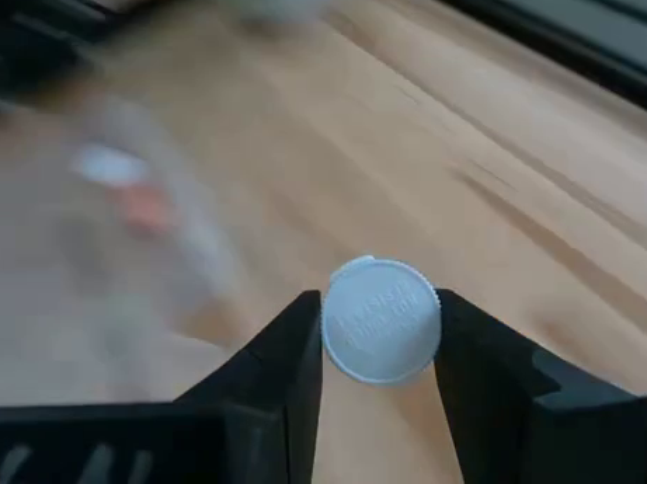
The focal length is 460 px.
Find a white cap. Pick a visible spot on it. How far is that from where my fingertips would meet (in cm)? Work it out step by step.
Where the fingertips would meet: at (382, 309), depth ≈ 10.9 cm
White cap: at (381, 314), depth ≈ 9.1 cm
Forward = object depth - fingertip depth = 9.1 - 10.9 = -1.8 cm
Right of the fingertips ≈ -0.2 cm
Down from the fingertips ≈ -0.2 cm
Distance = sqrt(forward^2 + right^2 + down^2) = sqrt((-1.8)^2 + (-0.2)^2 + (-0.2)^2) = 1.8 cm
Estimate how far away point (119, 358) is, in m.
0.286
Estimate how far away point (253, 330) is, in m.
0.283
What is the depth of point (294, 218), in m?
0.329
